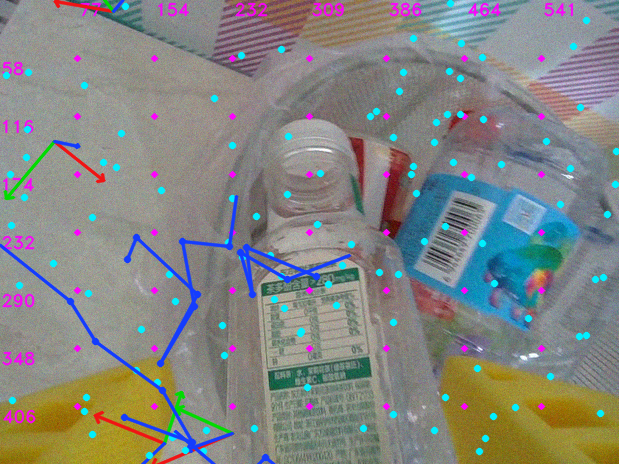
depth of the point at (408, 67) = 20.4 cm
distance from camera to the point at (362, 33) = 41.4 cm
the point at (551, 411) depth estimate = 7.1 cm
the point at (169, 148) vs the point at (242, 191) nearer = the point at (242, 191)
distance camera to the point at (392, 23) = 39.6 cm
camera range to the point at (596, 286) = 24.4 cm
